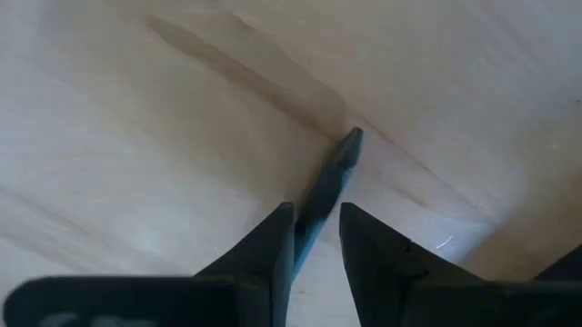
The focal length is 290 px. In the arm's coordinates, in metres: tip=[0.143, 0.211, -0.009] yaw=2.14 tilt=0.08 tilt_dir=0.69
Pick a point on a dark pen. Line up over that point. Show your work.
Dark pen: pixel (338, 163)
Spot straight below the gripper: (316, 212)
Offset right in the image ~ 0.007 m
Offset up in the image ~ 0.019 m
Image right, in the arm's axes = (cos(yaw), sin(yaw)) = (cos(2.14), sin(2.14)) = (-0.539, 0.842)
Image up, in the arm's axes = (-sin(yaw), cos(yaw)) = (-0.842, -0.539)
Move = offset right * image right + offset up * image up = 0.007 * (-0.539, 0.842) + 0.019 * (-0.842, -0.539) = (-0.020, -0.004) m
New position = tip + move = (0.143, 0.211) + (-0.020, -0.004) = (0.123, 0.207) m
Distance to move = sqrt((-0.020)**2 + (-0.004)**2) = 0.02040 m
Lined up already (within 0.02 m)? 0.02040 >= 0.02, so no
